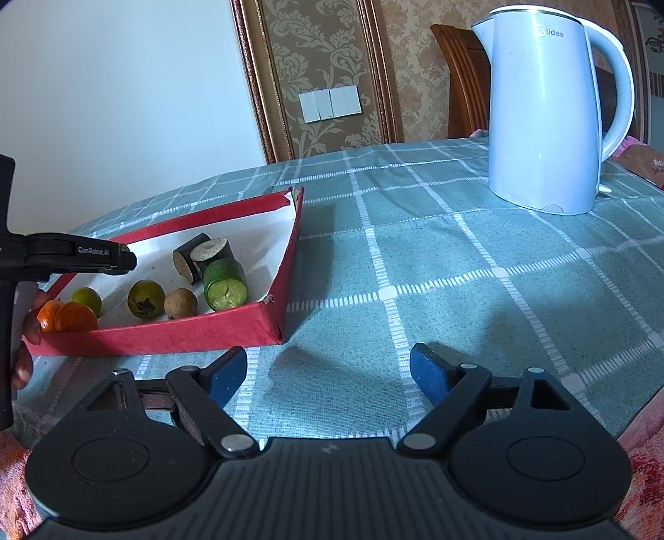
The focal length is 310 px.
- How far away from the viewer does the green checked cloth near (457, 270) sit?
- Roughly 21.7 cm from the viewpoint.
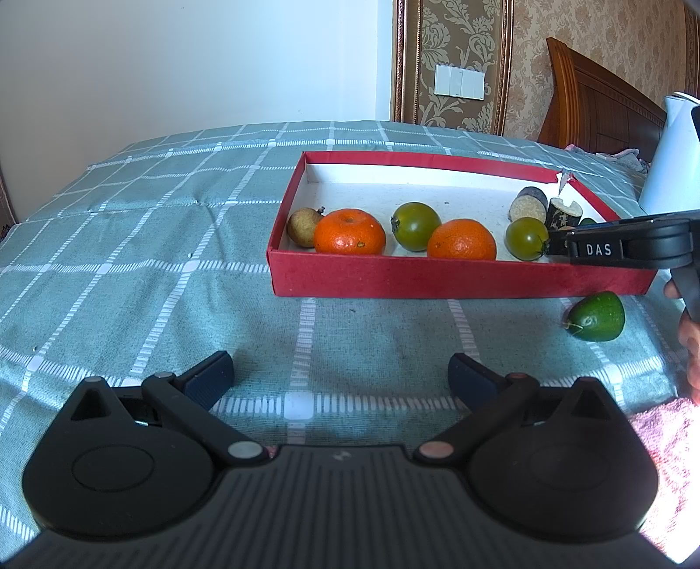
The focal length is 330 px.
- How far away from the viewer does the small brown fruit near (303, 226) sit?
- Roughly 21.5 cm from the viewpoint.
